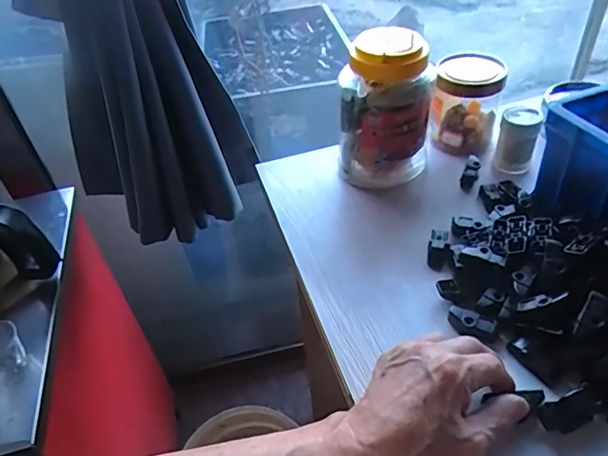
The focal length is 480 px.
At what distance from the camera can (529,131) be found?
1.859 ft

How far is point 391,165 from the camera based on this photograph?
606 millimetres

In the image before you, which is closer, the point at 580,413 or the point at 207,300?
the point at 580,413

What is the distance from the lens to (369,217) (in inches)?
22.99

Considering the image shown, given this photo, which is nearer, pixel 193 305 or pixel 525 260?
pixel 525 260

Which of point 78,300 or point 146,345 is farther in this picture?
point 146,345

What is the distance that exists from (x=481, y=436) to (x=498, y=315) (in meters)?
0.13

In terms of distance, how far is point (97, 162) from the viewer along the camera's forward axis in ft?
2.25

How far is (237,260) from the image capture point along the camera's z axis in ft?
4.31

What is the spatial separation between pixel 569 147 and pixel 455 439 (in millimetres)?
317

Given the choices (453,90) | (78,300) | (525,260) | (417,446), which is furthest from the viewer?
(78,300)

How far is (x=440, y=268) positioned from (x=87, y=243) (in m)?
0.60

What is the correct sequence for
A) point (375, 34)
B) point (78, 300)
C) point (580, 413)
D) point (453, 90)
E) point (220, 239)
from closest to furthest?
point (580, 413), point (375, 34), point (453, 90), point (78, 300), point (220, 239)

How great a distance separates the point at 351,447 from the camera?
1.079ft

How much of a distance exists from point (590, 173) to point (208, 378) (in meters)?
1.06

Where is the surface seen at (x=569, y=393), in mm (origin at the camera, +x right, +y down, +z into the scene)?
(203, 127, 369)

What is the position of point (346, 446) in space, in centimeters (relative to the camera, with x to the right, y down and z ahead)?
(2.9, 15.0, 33.0)

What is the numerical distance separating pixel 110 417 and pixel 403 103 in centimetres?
73.4

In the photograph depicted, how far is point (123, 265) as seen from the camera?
1.21 m

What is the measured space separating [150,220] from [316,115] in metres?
0.63

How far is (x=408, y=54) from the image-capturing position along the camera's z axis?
509 mm

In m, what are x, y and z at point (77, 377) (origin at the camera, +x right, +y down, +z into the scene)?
(-0.367, 0.242, 0.781)

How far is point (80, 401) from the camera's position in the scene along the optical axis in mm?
781
